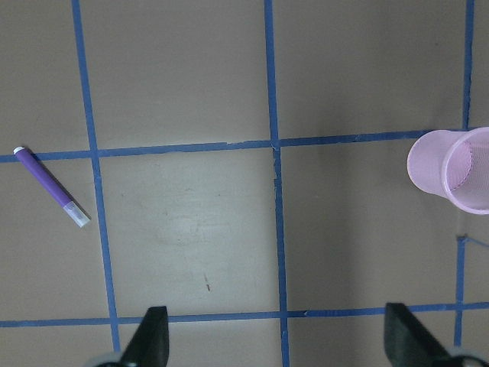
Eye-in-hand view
Q1. side-to-side offset of the pen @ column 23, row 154 from fingertips
A1. 30.9 cm left

Q2. What forward distance along the approach axis separates the fingertips from the pen?
A2. 31.2 cm

